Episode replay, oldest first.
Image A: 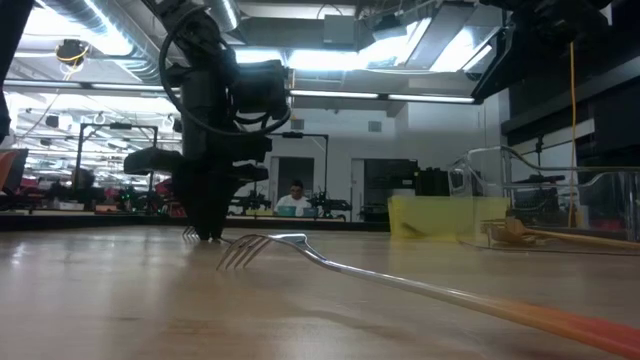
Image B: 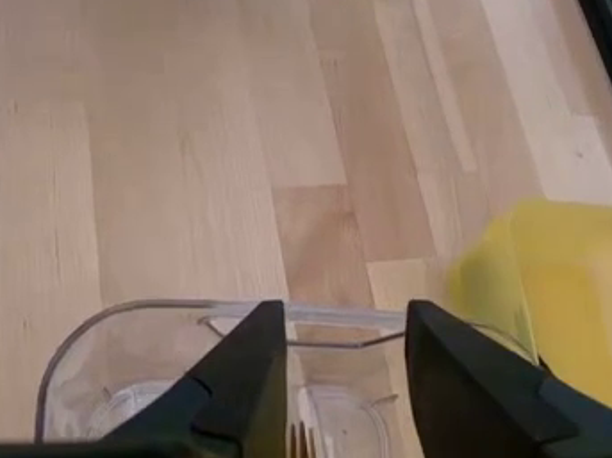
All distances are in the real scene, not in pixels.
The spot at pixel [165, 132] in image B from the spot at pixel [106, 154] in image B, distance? About 3.4 cm, straight-line.
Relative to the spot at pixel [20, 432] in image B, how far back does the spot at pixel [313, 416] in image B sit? 4.3 cm behind.
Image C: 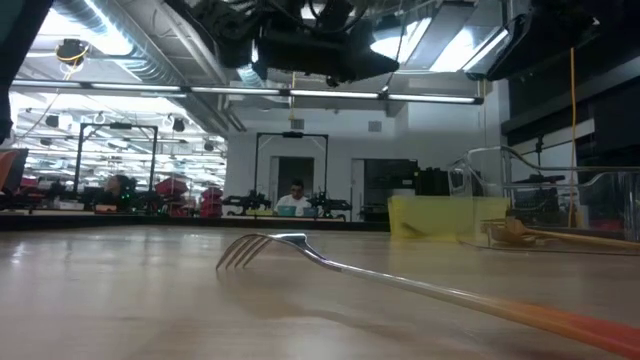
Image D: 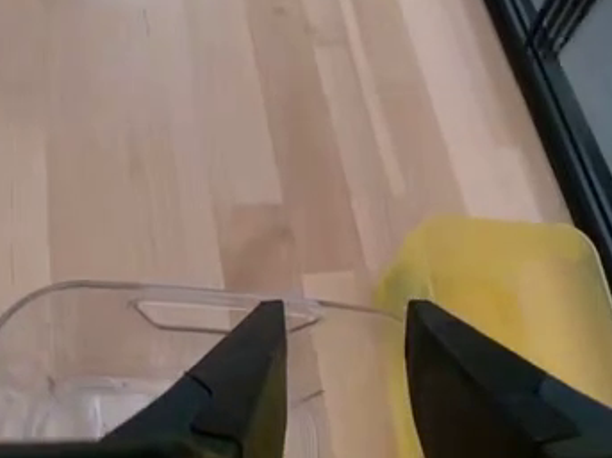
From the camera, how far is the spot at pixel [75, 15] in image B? It's 32.0 cm away.
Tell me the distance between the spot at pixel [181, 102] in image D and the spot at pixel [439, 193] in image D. Just about 19.3 cm.
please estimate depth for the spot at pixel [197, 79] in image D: The spot at pixel [197, 79] in image D sits about 38.9 cm away.
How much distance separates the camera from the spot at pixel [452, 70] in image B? 40.1 cm.
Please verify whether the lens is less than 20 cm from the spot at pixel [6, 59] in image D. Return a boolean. false
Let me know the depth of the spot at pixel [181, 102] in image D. Depth: 37.5 cm.
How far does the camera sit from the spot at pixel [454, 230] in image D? 34.8 cm, roughly.
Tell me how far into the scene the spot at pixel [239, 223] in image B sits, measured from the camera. Around 30.6 cm.
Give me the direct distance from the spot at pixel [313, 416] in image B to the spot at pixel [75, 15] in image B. Straight line: 25.2 cm.
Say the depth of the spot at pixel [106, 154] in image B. The spot at pixel [106, 154] in image B sits about 29.6 cm away.
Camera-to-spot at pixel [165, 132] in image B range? Looks like 31.1 cm.
